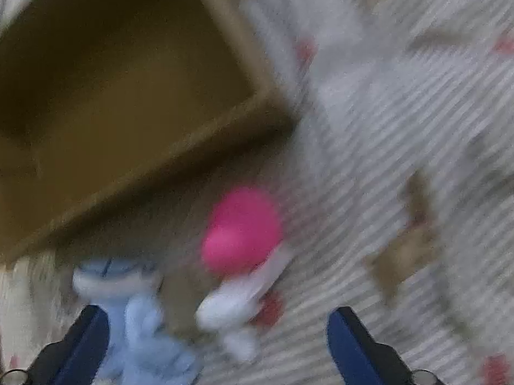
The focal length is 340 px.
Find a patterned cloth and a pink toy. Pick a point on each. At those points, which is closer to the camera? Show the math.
Patterned cloth: at (454, 15), depth ≈ 15.1 cm
Pink toy: at (244, 230), depth ≈ 17.9 cm
Depths: 15.1 < 17.9
Closer to the camera: patterned cloth
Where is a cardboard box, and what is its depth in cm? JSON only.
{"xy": [132, 72], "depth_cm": 27.5}
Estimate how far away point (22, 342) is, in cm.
33.3
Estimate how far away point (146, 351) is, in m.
0.190
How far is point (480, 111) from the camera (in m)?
0.132
